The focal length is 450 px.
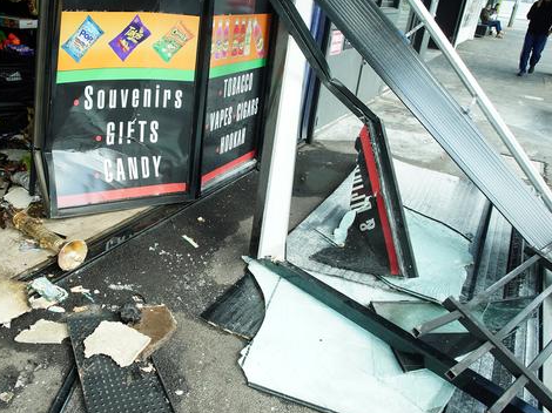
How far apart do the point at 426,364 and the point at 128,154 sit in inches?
94.4

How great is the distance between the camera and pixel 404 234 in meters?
3.14

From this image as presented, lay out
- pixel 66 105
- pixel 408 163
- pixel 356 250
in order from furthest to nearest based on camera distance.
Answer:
pixel 408 163, pixel 356 250, pixel 66 105

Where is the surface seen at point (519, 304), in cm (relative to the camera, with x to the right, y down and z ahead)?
(160, 65, 312)

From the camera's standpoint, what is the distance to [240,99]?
4117mm

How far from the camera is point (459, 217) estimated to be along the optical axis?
436cm

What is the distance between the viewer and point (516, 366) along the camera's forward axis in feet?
6.93

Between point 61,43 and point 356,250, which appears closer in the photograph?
point 61,43

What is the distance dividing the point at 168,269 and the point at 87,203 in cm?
78

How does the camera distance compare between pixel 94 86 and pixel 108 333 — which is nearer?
pixel 108 333

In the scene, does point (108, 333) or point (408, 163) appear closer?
point (108, 333)

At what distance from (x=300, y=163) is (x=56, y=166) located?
2833 mm

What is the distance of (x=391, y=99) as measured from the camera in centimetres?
862

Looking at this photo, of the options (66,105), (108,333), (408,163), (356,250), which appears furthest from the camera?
(408,163)

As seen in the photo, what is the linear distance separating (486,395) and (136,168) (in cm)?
263

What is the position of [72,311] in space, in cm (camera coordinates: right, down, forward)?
(-121, 62, 257)

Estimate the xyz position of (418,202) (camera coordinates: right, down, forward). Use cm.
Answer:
(140, -4, 455)

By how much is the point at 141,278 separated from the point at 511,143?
2782 mm

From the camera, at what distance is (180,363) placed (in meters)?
2.37

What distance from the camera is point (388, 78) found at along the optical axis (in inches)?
118

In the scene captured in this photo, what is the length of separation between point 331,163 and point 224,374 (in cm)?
338

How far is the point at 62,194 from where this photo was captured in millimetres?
3026

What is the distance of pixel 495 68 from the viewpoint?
12.6 meters
